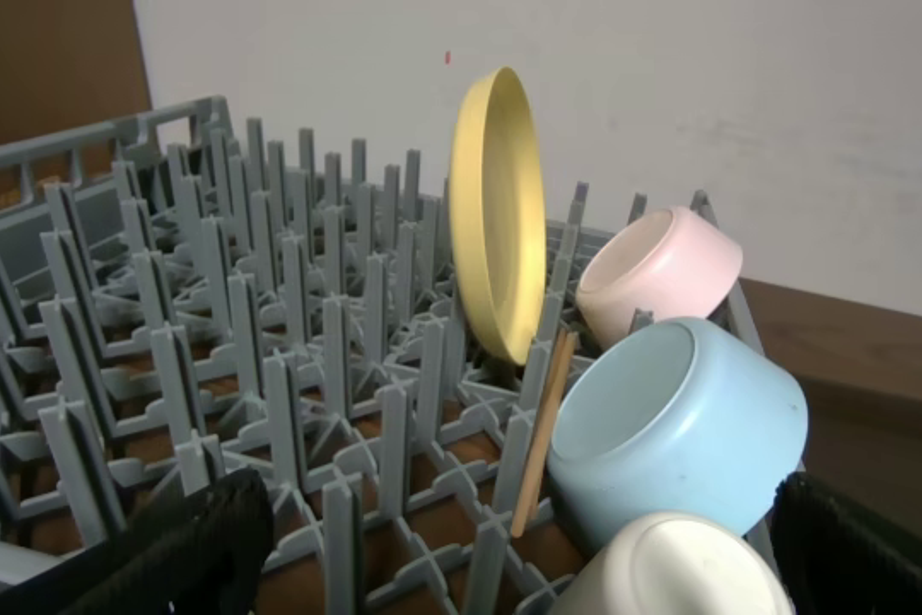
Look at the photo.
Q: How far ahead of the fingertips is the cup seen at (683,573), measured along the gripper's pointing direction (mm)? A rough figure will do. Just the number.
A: 40
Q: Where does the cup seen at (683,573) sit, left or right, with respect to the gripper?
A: right
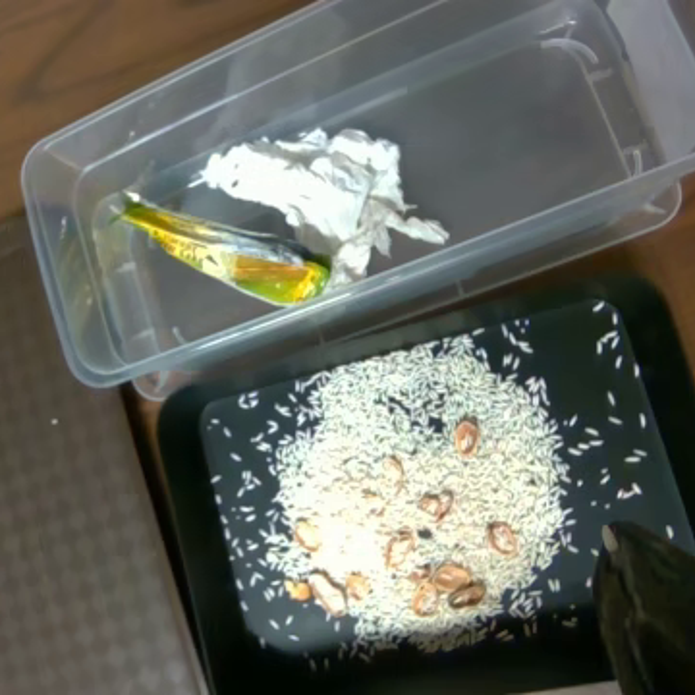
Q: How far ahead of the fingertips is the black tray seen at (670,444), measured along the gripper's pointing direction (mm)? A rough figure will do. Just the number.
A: 200
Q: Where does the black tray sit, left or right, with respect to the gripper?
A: right
